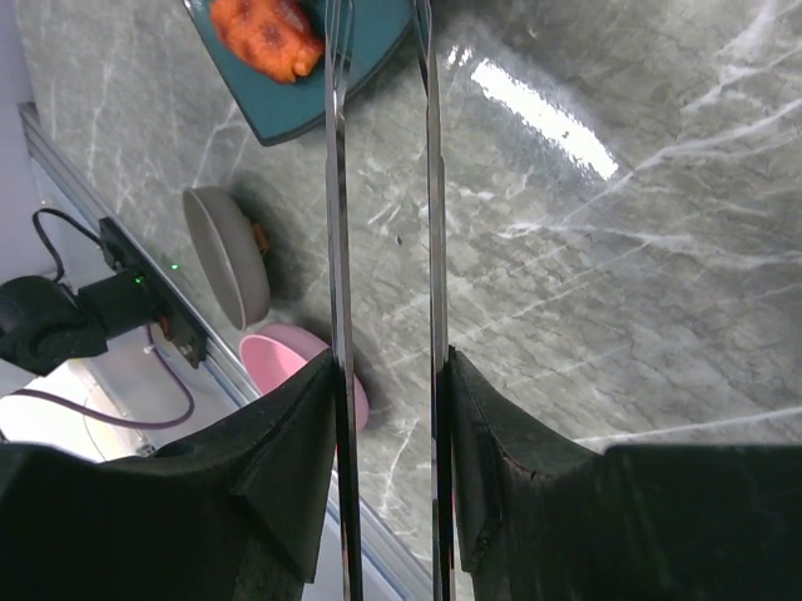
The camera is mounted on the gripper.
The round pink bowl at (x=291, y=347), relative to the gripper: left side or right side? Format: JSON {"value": "left"}
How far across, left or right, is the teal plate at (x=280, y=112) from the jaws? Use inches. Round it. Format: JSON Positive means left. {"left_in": 3}
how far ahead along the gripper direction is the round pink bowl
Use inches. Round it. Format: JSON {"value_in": 4}
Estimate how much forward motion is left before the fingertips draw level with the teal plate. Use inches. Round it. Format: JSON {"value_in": 6}
